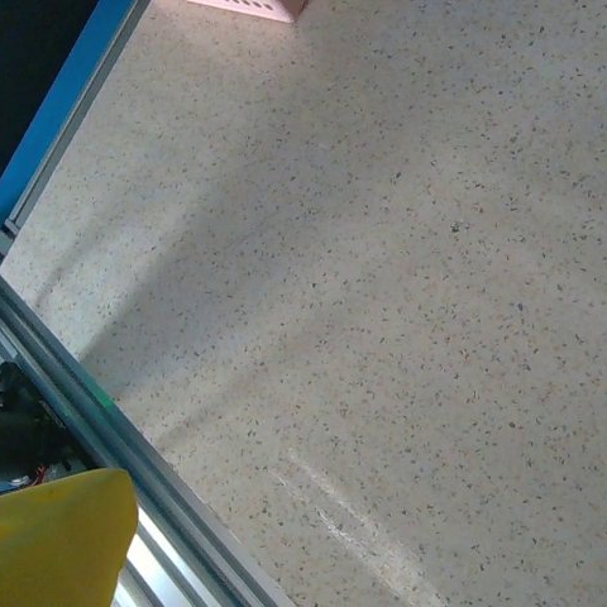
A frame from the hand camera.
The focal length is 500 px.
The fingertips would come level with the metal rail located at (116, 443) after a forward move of 270 millimeters.
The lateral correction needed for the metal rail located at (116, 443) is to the left.
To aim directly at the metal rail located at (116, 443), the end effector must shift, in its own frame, down.
